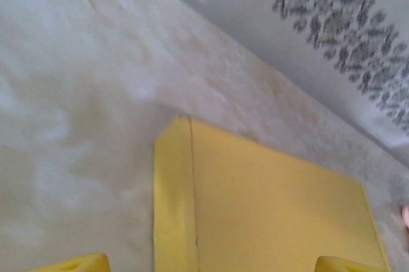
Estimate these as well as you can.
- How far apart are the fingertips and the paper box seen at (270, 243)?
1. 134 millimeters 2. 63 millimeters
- 2. 63 millimeters
